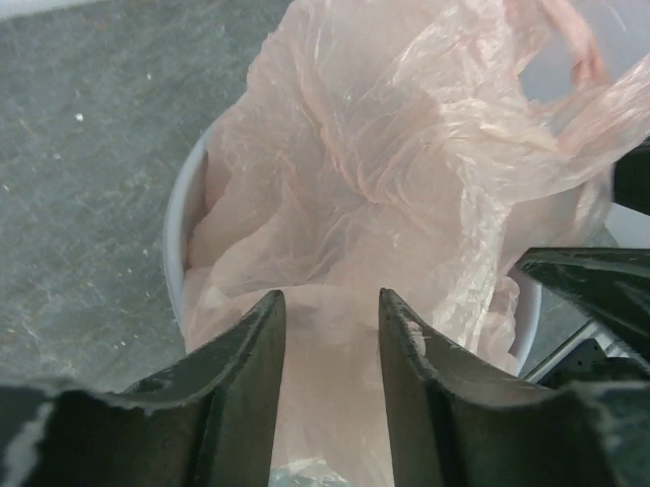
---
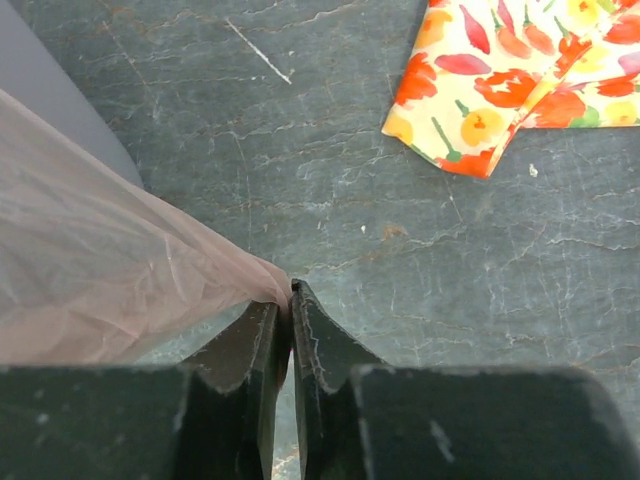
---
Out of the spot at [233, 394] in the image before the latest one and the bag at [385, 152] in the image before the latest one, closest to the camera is the spot at [233, 394] in the image before the latest one.
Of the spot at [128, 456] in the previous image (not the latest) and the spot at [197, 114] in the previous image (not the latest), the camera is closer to the spot at [128, 456] in the previous image (not the latest).
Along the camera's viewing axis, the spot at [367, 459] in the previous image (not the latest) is 13.7 cm out.
